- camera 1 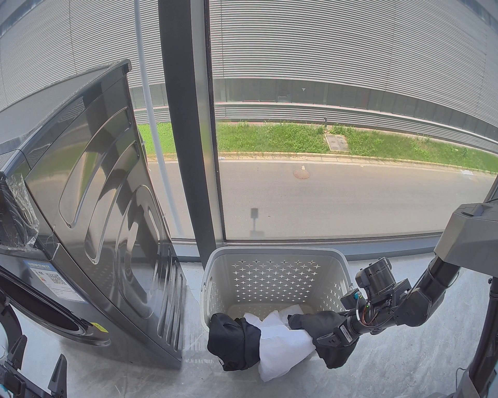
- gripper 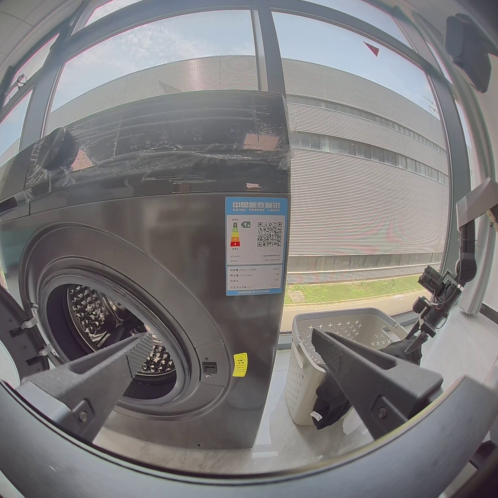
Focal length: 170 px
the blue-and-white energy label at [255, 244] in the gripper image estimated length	10.9 centimeters
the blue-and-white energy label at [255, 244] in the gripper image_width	6.5 centimeters
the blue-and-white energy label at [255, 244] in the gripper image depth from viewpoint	17.8 centimeters
